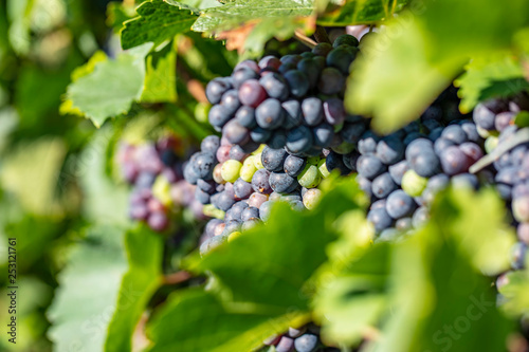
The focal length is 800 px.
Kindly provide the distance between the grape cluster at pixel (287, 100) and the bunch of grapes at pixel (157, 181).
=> about 28cm
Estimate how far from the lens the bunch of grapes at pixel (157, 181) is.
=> about 70cm
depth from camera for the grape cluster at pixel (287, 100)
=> about 44cm
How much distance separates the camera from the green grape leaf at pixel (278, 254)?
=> about 40cm
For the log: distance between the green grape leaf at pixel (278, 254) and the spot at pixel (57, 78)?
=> about 50cm
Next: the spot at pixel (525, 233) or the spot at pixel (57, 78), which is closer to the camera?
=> the spot at pixel (525, 233)
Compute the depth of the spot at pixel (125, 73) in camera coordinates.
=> about 59cm
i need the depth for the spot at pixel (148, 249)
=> about 61cm
